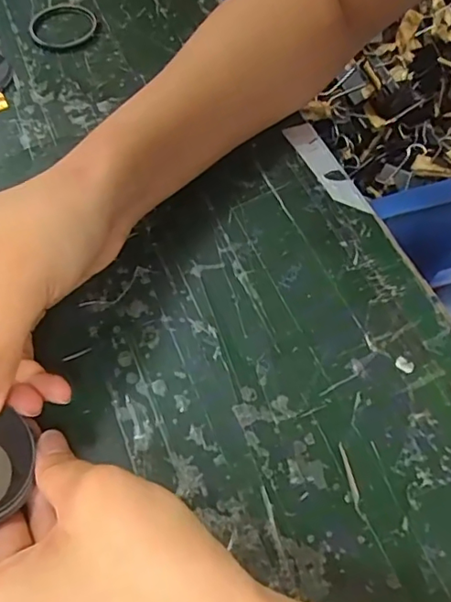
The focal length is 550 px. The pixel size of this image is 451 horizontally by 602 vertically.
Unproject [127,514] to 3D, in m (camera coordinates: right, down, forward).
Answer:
(-0.030, 0.064, 0.170)

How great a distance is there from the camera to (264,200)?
0.981 ft

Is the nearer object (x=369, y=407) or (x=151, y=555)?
(x=151, y=555)

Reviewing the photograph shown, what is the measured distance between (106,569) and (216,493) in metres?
0.07

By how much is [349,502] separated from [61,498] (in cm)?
11.5

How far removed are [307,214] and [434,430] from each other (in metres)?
0.12

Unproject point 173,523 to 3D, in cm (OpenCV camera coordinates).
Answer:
(-1.6, 6.7, 17.2)

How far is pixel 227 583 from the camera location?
0.17m

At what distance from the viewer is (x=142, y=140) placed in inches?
9.28

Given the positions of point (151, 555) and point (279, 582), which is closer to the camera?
point (151, 555)

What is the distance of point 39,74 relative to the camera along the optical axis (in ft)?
1.12

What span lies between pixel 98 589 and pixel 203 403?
0.10m

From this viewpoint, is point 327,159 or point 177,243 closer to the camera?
point 177,243

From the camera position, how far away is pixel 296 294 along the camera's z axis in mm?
273

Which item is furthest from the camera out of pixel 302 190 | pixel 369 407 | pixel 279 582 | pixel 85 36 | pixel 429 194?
pixel 429 194

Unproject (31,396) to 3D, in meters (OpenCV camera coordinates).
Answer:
(-0.077, 0.037, 0.216)

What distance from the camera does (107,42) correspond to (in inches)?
14.02

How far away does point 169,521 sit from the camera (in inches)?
6.76

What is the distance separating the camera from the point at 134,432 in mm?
238

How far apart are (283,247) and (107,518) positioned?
16.3 cm

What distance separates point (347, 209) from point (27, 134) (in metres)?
0.19

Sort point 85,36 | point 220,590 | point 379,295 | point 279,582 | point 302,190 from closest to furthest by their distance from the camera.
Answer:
1. point 220,590
2. point 279,582
3. point 379,295
4. point 302,190
5. point 85,36

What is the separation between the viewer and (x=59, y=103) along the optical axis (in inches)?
12.88
